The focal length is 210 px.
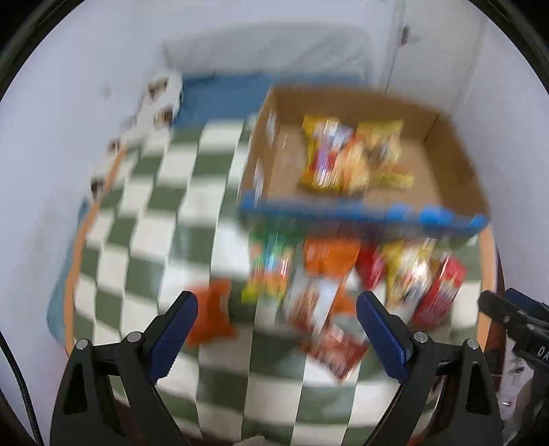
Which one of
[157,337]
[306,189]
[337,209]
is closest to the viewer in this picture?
[157,337]

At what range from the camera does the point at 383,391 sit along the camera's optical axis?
0.202 m

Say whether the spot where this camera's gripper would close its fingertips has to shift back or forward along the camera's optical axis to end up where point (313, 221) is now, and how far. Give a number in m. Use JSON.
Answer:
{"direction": "forward", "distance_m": 0.098}

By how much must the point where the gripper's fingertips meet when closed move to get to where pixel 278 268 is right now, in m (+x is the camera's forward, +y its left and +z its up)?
(0.155, -0.005, -0.016)

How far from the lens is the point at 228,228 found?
0.312 metres

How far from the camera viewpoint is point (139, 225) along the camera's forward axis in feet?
1.017

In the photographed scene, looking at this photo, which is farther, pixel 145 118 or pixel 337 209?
pixel 145 118

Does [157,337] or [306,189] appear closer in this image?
[157,337]

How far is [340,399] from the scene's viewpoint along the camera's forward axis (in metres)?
0.208

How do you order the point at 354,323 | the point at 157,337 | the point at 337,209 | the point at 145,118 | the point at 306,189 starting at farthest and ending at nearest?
the point at 145,118 → the point at 306,189 → the point at 354,323 → the point at 337,209 → the point at 157,337

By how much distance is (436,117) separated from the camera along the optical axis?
27.0 centimetres

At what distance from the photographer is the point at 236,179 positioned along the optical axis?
1.118 ft

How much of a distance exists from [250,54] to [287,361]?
1655 mm

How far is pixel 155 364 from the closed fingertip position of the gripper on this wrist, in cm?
8.6

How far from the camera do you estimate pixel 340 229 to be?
239 mm

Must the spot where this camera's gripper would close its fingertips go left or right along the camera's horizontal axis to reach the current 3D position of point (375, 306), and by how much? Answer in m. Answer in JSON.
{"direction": "right", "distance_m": 0.050}

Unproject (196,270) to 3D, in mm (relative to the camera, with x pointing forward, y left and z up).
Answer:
(284, 112, -57)

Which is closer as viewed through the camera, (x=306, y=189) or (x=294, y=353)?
(x=294, y=353)

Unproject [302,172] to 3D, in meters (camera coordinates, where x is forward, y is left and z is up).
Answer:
(0.344, -0.045, 0.099)

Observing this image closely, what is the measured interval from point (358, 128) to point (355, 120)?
22mm

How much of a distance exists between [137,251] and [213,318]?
0.166m

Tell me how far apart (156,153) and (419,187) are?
0.519 m

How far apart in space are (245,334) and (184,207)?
221 mm

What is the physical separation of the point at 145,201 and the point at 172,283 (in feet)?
0.544

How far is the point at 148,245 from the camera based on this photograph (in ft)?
0.960

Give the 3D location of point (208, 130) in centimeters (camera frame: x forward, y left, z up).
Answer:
(38.2, 13.6, 20.6)

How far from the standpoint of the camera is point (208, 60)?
111.3 cm
